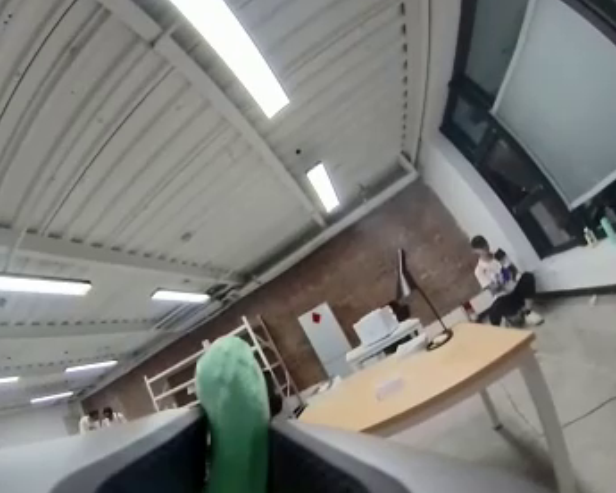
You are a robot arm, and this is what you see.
is the spot at pixel (x=224, y=58) more distant from the lens than the spot at pixel (x=366, y=300)
Reply YES or NO.
Answer: NO
Give the range difference of the spot at pixel (x=299, y=349) relative to the spot at pixel (x=254, y=192). Use meters. Round it.
Answer: The distance from the camera to the spot at pixel (x=299, y=349) exceeds that to the spot at pixel (x=254, y=192) by 1.6m.
How far back from the lens is the spot at pixel (x=102, y=190) in meters? Round it.
Answer: The range from the camera to the spot at pixel (x=102, y=190) is 1.8m.
how far away is the spot at pixel (x=258, y=145) from the camera in this shot
Use meters. Round it.
Answer: The spot at pixel (x=258, y=145) sits 2.4m from the camera.
How far is it from the spot at pixel (x=254, y=192) over to the spot at pixel (x=258, y=145) in meters? Round it.
Answer: Straight-line distance, the spot at pixel (x=254, y=192) to the spot at pixel (x=258, y=145): 0.9m.
